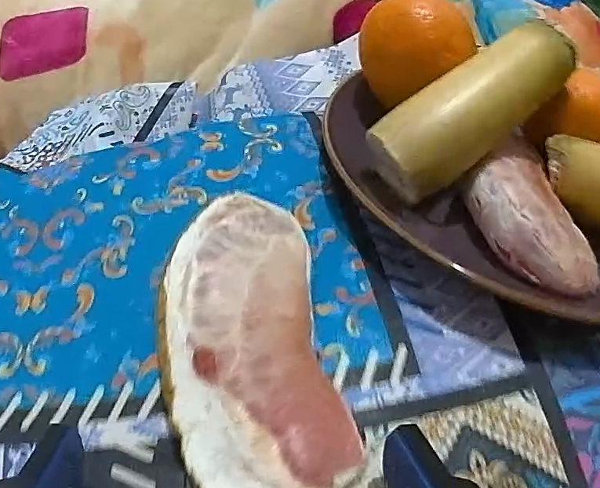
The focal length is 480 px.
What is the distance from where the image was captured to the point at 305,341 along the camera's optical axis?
0.142 m

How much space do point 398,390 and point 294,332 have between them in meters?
0.039

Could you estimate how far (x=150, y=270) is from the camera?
0.174 meters

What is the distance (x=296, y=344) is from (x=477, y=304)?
7.4 centimetres

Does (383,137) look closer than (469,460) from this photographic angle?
No

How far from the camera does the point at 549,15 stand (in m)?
0.510

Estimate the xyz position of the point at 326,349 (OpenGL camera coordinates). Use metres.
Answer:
(0.009, -0.034, -0.155)

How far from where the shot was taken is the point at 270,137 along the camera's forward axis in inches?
9.02

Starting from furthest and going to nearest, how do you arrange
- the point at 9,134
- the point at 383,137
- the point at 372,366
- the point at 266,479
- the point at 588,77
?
the point at 9,134
the point at 588,77
the point at 383,137
the point at 372,366
the point at 266,479

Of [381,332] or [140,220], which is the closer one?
[381,332]

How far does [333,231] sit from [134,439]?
0.355ft

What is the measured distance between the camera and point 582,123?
0.195 meters

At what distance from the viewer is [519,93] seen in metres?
0.177

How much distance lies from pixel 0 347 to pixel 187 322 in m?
0.077

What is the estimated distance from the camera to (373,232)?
19.1 cm

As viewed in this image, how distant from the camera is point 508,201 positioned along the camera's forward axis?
6.46 inches

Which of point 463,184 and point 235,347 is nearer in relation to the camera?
point 235,347

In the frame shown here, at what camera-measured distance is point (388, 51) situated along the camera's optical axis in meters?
0.203

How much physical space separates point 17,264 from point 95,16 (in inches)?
12.71

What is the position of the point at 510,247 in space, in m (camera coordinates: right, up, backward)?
(0.075, 0.001, -0.161)

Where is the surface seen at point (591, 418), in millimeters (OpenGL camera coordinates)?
(105, -56, -138)

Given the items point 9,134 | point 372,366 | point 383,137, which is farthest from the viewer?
point 9,134

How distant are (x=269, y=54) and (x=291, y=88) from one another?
42mm
